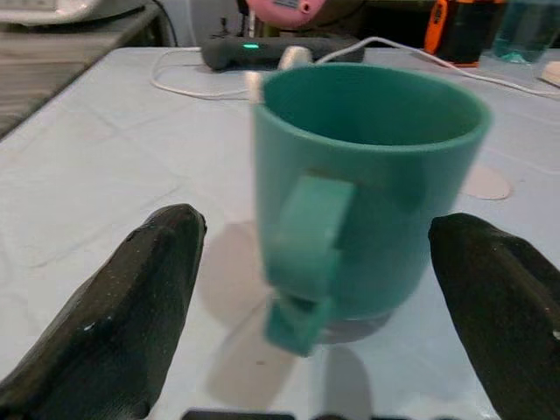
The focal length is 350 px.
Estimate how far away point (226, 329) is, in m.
0.15
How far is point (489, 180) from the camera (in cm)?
25.3
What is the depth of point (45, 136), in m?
0.30
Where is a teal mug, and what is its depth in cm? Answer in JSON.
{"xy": [373, 188], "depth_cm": 9.6}
